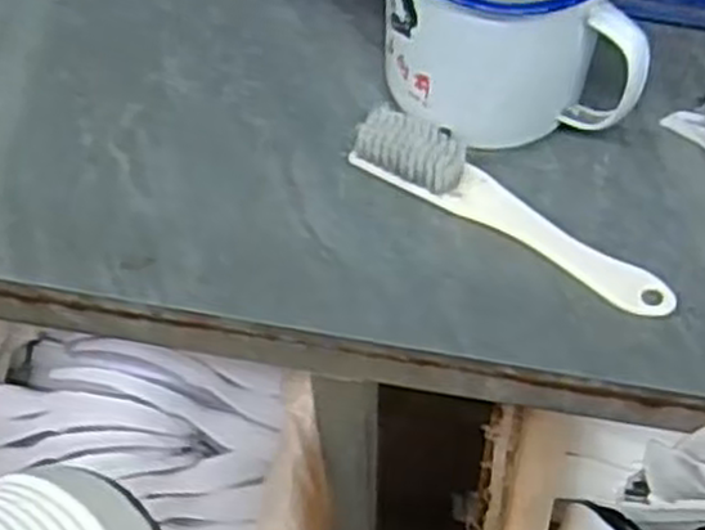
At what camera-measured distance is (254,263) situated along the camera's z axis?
443 mm

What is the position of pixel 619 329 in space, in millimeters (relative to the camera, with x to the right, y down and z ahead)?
(118, 29, 422)

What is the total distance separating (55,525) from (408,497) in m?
0.977

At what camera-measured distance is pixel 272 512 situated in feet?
2.690

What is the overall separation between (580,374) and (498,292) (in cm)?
5.3

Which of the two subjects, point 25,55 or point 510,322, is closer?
point 510,322

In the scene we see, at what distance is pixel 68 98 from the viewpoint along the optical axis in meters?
0.494

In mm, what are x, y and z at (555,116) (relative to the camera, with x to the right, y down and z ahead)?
(97, -70, 467)

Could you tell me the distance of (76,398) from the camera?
1048 millimetres

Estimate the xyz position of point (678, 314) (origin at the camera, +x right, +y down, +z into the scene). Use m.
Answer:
(0.145, 0.022, 0.424)

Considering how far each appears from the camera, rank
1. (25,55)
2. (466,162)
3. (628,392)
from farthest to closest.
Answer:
(25,55)
(466,162)
(628,392)

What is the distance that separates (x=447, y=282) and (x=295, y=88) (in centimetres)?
13.4

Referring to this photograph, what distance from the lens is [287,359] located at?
0.449 metres

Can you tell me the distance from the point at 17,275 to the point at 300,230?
12.7 cm

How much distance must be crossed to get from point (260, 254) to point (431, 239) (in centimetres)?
7.9

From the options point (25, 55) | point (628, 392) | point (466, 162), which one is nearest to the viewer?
point (628, 392)

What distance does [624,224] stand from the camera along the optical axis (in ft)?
1.483

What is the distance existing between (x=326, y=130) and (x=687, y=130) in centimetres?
17.9

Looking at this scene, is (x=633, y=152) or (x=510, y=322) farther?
(x=633, y=152)

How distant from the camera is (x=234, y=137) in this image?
1.590 ft

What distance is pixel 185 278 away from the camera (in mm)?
438

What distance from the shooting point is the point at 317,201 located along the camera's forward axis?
0.463m

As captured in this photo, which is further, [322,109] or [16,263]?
[322,109]
